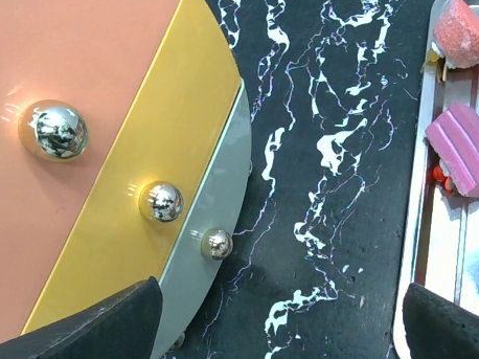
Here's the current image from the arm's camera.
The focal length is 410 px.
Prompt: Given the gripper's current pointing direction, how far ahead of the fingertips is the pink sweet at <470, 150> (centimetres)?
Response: 15.6 centimetres or so.

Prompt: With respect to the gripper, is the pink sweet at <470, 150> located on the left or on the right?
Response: Should be right.

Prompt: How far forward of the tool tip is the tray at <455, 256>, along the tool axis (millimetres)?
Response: 108 millimetres ahead.

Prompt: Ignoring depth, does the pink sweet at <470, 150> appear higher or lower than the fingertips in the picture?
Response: The pink sweet at <470, 150> is higher in the picture.

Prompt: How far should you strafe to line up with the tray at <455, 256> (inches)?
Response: 5.1 inches to the right, approximately.

